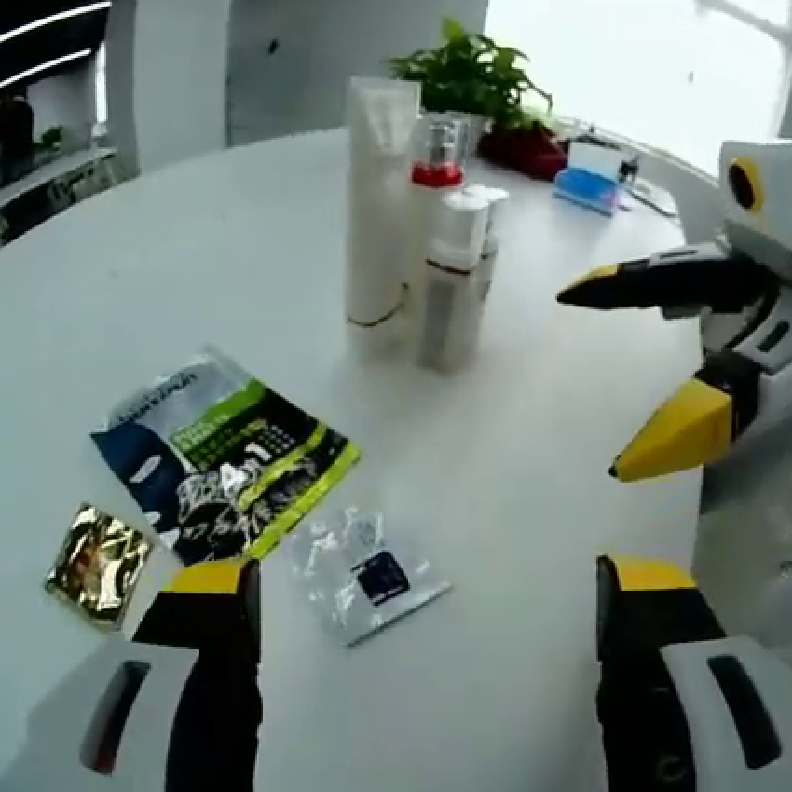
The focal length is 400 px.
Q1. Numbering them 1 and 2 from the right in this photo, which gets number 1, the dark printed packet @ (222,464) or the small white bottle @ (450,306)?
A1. The small white bottle

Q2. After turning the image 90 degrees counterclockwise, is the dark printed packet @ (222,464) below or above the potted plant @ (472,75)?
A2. Below

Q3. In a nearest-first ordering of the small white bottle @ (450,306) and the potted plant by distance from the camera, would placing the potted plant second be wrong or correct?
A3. Correct

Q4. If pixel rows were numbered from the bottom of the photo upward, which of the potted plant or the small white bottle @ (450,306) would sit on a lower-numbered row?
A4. The small white bottle

